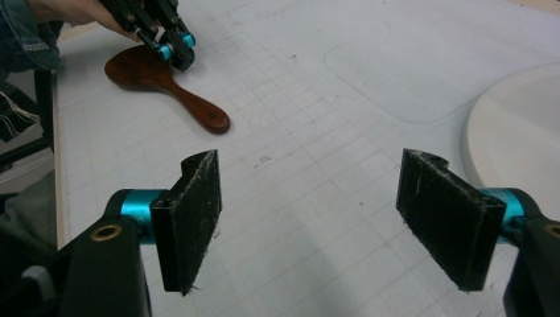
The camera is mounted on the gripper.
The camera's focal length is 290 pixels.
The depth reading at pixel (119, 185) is 242 millimetres.
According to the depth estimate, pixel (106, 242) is 61 millimetres from the camera.
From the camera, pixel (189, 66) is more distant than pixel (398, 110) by 95 millimetres.
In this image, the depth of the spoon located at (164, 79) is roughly 314 millimetres.
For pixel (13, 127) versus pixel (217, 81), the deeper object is pixel (13, 127).
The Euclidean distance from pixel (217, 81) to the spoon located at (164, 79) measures 58 millimetres.
